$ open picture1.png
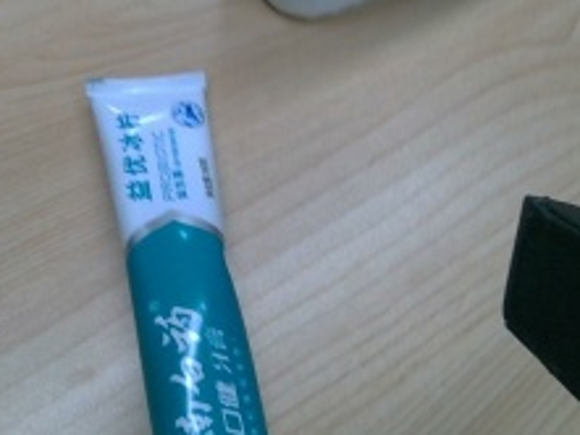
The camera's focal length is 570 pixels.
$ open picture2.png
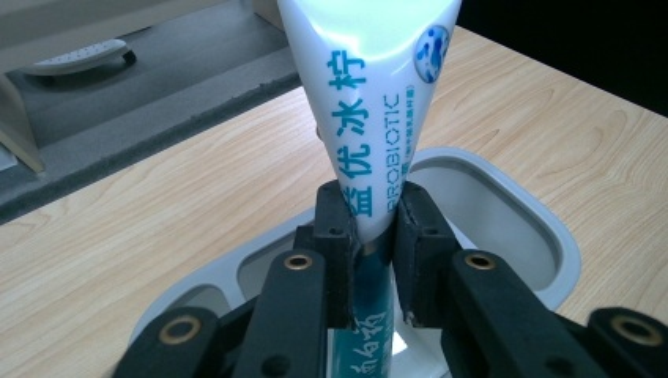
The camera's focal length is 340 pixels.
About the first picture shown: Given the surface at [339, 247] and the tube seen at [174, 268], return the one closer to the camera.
The tube seen at [174, 268] is closer to the camera.
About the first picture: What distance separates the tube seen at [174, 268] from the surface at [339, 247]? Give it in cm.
About 6.3 cm.
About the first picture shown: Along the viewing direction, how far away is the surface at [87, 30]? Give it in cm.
Roughly 22.7 cm from the viewpoint.
